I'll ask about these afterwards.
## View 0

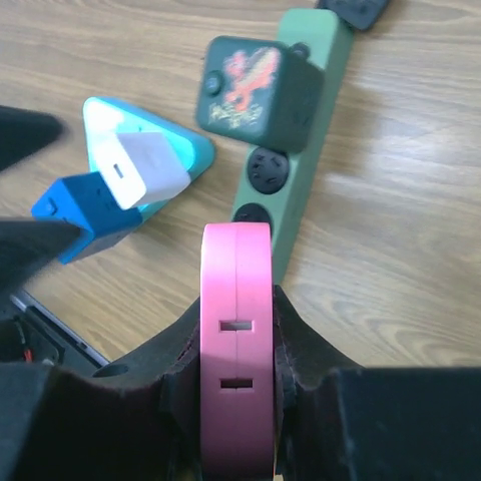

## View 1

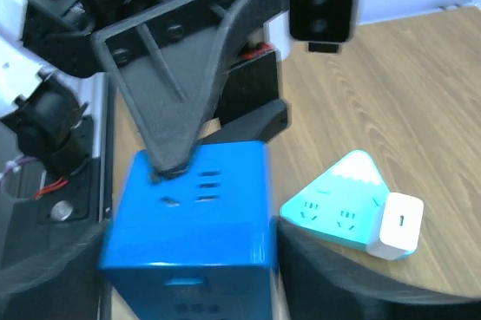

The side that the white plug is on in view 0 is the left.
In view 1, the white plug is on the right.
